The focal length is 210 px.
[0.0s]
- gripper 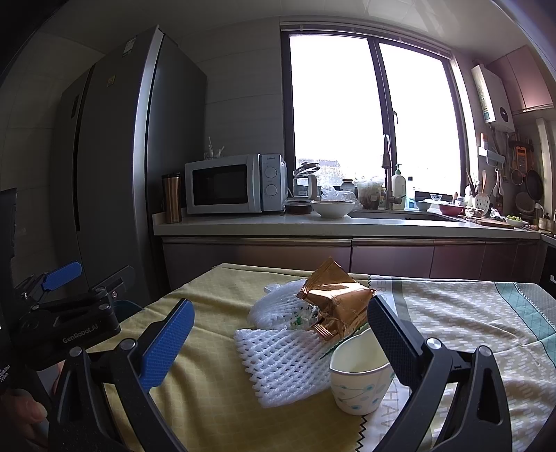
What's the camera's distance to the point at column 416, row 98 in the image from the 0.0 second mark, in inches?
41.4
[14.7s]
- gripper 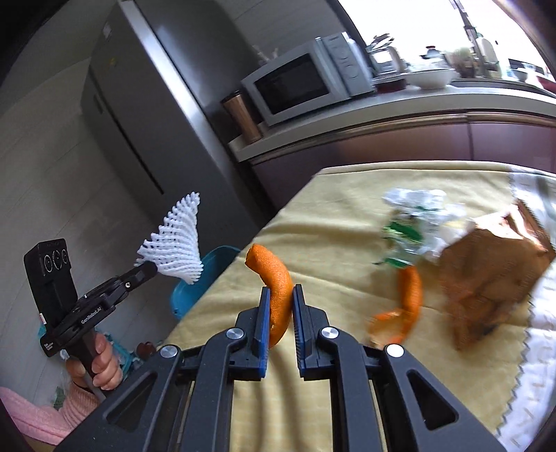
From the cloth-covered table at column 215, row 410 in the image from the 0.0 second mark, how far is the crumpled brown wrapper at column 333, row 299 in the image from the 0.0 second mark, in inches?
6.9
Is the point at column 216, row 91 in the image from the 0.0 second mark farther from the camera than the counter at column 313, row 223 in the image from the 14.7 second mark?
Yes
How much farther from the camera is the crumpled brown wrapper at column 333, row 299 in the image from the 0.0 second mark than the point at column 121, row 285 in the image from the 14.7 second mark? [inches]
2.2
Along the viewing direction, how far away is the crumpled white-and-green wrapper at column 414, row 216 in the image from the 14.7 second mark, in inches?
6.9
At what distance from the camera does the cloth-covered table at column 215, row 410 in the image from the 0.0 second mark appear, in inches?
6.2
